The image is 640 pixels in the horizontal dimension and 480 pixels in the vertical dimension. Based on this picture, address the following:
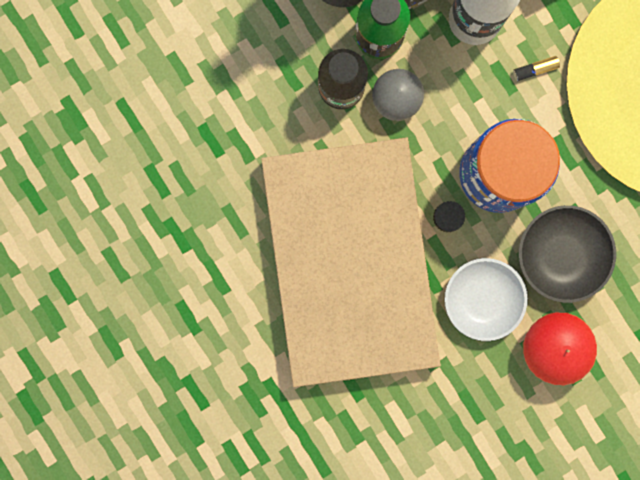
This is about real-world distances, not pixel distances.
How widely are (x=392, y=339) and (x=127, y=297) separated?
0.298m

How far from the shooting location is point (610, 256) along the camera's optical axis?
134.4cm

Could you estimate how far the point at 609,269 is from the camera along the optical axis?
134.0 centimetres

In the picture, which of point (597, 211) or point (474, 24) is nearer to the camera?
point (474, 24)

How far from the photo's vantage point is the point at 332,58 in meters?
1.252

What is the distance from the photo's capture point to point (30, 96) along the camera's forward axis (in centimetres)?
137.3

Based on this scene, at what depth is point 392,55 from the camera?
137.4cm

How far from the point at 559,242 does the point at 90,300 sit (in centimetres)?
52.4

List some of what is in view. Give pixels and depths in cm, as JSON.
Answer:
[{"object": "bottle", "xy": [342, 78], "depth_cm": 125.1}, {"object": "box", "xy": [350, 262], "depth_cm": 133.0}]

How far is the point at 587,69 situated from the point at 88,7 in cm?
56.0

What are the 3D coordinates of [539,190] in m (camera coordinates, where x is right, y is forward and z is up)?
(0.219, 1.225, 0.049)

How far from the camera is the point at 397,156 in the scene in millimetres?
1334

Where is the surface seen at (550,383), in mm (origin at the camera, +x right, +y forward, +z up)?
(248, 1320, -154)

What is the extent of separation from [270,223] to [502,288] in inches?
10.51

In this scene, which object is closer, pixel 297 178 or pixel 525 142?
pixel 525 142

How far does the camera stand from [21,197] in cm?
137.0

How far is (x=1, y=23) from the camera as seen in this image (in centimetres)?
137.6
